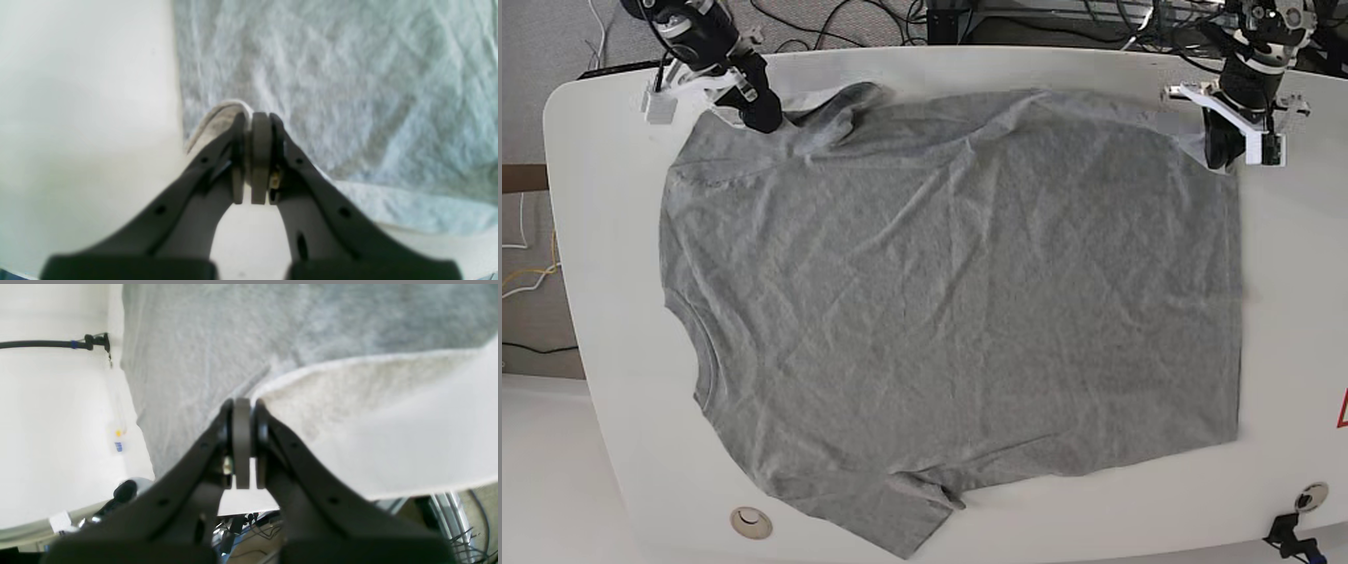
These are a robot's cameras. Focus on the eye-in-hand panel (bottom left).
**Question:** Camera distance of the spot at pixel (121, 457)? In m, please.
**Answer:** Approximately 1.069m.

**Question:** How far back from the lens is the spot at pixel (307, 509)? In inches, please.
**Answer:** Approximately 2.5in.

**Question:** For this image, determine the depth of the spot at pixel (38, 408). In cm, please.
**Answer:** Approximately 90.6cm.

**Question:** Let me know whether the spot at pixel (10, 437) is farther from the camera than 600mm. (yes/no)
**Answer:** Yes.

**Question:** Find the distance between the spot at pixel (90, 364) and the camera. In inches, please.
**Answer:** Approximately 39.8in.

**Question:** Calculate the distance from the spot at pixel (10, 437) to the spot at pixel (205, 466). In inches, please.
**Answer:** Approximately 48.6in.

